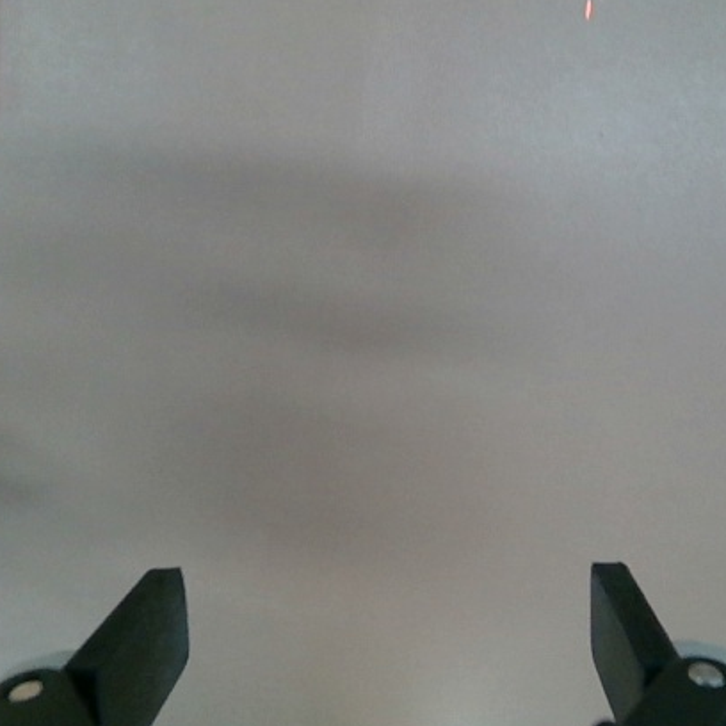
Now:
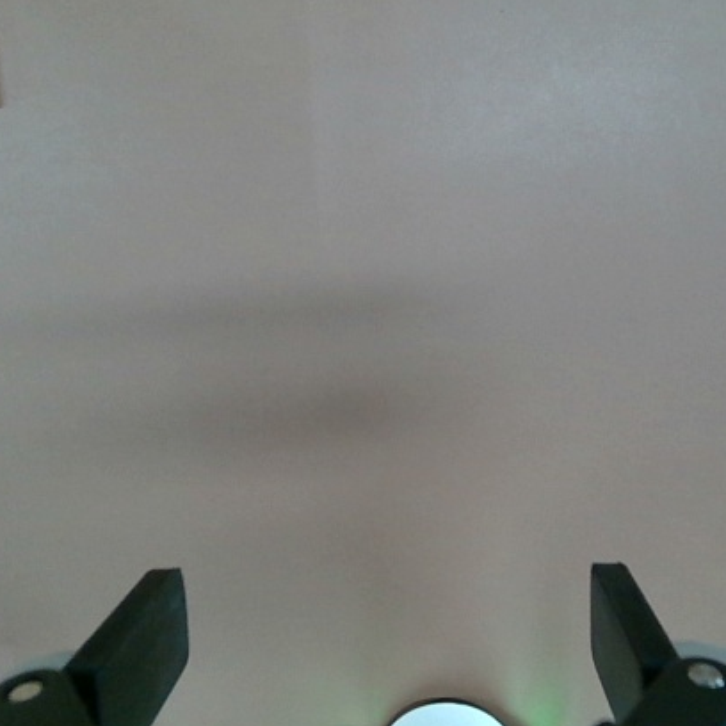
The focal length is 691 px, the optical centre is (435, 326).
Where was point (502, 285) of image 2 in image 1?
[525, 447]
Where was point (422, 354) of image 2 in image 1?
[416, 500]
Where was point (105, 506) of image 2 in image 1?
[31, 573]
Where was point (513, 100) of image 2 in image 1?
[588, 245]
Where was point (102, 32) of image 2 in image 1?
[120, 59]
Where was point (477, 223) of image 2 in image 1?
[513, 373]
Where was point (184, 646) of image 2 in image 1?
on the gripper
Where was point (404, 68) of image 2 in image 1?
[468, 179]
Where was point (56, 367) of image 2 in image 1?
[2, 417]
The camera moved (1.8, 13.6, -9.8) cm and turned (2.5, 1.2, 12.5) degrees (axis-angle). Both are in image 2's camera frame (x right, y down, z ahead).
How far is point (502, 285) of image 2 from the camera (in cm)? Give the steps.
Same point in image 1: (525, 447)
Lens distortion: small
Without the rotation = (525, 447) rotated by (-2.5, -1.2, -12.5) degrees = (539, 457)
Parallax in y = 457 − 285 = 172 px
Pixels from centre = 457 − 326 = 131 px
Depth = (focal length × move down − pixels from centre × move ahead) ÷ parallax = (691 × 13.6 − 131 × (-9.8)) ÷ 172 = (9397.6 − (-1283.8)) ÷ 172 = 10681.4 ÷ 172 = 62.1 cm
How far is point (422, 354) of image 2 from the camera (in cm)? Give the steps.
Same point in image 1: (416, 500)
Lens distortion: small
Without the rotation = (416, 500) rotated by (-2.5, -1.2, -12.5) degrees = (443, 534)
Parallax in y = 534 − 354 = 180 px
Pixels from centre = 534 − 326 = 208 px
Depth = (focal length × move down − pixels from centre × move ahead) ÷ parallax = (691 × 13.6 − 208 × (-9.8)) ÷ 180 = (9397.6 − (-2038.4)) ÷ 180 = 11436 ÷ 180 = 63.5 cm
